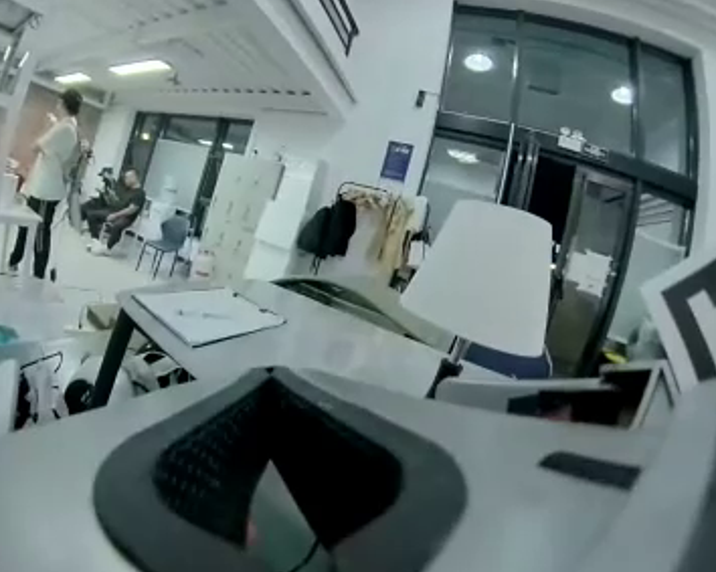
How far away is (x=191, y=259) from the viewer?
3.848m

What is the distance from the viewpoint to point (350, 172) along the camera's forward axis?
11.623 ft

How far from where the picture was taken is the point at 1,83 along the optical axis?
0.631 m

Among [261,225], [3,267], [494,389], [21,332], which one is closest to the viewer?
[494,389]

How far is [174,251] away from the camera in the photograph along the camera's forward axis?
133.60 inches

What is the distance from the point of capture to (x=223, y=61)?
2.779m

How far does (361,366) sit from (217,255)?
3349 millimetres

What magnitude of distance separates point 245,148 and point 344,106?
1.528m

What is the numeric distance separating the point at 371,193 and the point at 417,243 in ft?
2.513

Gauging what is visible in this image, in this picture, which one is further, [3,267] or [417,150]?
[417,150]

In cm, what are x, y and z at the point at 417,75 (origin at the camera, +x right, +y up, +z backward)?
(87.8, 250.4, -331.7)

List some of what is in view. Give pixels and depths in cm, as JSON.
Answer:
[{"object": "lamp", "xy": [484, 279], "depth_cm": 39.3}]

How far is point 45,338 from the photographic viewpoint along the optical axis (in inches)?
46.82

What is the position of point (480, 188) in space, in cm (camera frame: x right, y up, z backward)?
(147.1, 107.3, -354.6)

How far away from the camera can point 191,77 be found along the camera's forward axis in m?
3.279

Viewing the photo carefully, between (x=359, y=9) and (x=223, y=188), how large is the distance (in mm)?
3214

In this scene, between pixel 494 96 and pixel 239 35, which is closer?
pixel 239 35

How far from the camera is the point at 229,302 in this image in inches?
29.75
